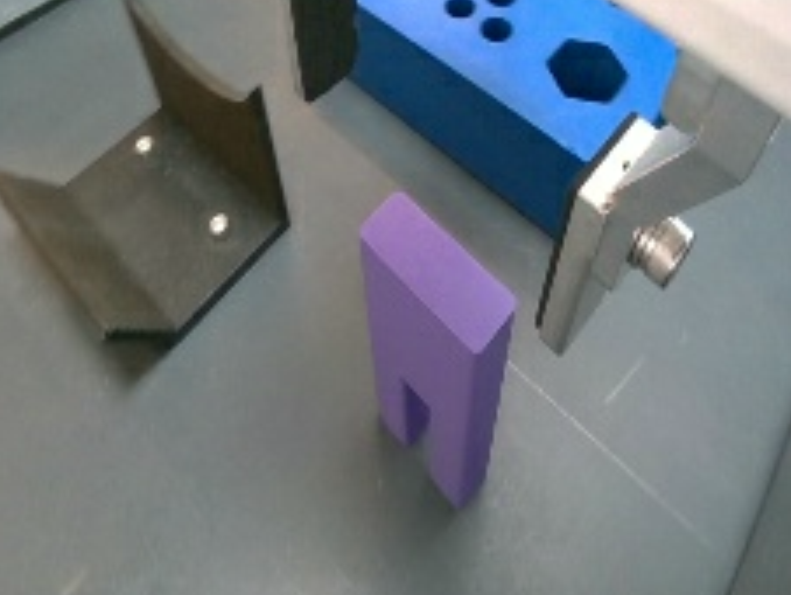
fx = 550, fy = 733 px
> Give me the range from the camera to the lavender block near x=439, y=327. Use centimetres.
About 16.7 cm
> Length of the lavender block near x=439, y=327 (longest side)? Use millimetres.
About 100 mm
